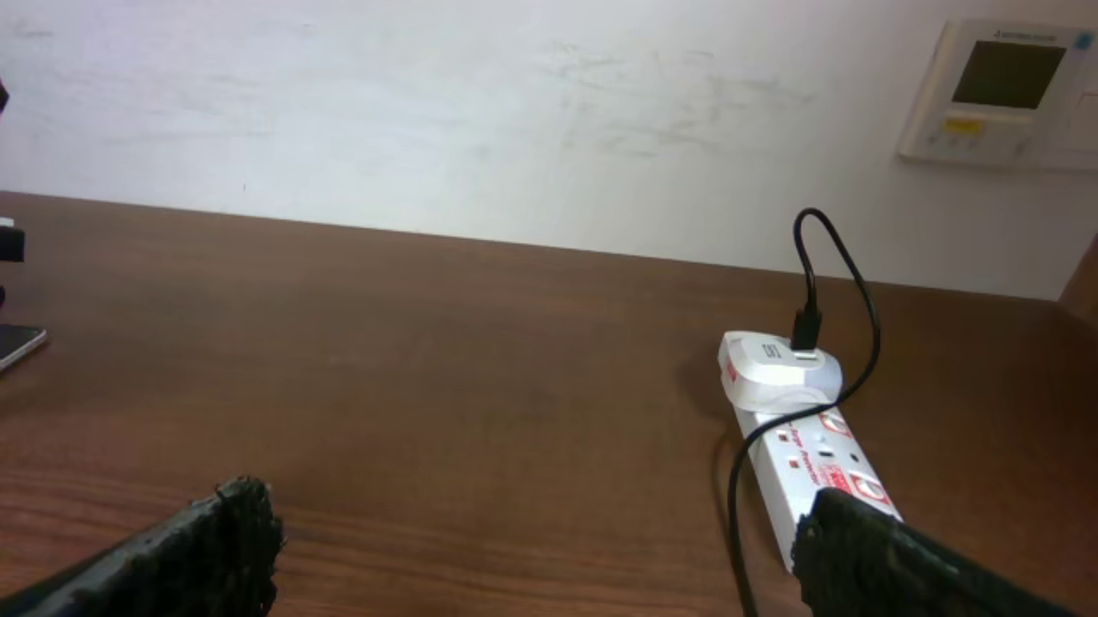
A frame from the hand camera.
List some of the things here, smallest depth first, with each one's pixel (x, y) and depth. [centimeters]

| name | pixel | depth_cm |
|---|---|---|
| white power strip | [764, 379] | 34.6 |
| white wall thermostat | [994, 93] | 51.5 |

